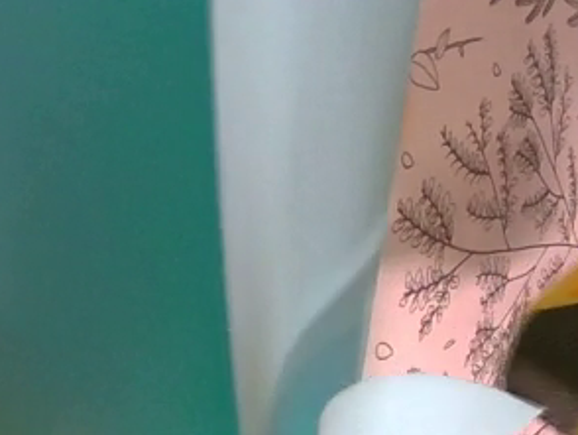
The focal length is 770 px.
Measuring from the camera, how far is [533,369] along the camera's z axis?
12.3cm

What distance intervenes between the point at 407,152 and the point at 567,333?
0.140 ft

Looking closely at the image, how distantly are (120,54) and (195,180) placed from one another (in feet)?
0.06

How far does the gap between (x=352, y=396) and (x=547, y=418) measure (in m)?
0.04

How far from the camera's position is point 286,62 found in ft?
0.38

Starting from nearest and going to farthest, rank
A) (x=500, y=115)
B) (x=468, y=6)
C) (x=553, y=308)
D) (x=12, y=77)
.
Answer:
(x=12, y=77)
(x=553, y=308)
(x=468, y=6)
(x=500, y=115)

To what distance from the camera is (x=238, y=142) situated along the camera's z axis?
0.362 ft

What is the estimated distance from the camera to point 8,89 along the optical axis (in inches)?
3.05

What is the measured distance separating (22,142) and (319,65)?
5.5 cm

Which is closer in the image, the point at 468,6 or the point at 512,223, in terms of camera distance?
the point at 468,6

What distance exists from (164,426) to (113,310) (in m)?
0.02

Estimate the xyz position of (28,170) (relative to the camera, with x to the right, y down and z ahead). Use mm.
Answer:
(-27, -5, 81)

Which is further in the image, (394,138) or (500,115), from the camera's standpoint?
(500,115)

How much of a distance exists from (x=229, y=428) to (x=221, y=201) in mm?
36

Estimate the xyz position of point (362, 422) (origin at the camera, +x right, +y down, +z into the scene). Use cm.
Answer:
(1.4, 4.0, 14.8)

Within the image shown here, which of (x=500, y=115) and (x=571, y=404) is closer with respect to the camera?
(x=571, y=404)

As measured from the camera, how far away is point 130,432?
0.325 ft

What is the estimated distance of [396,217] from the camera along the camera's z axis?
0.467 feet

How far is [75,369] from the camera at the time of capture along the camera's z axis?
3.55 inches

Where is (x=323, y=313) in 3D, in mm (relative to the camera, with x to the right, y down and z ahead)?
(6, 17, 133)

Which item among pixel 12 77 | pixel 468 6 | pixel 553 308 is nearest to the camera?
pixel 12 77

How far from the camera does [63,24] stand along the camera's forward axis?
3.20 inches

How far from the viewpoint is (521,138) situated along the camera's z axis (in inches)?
7.16
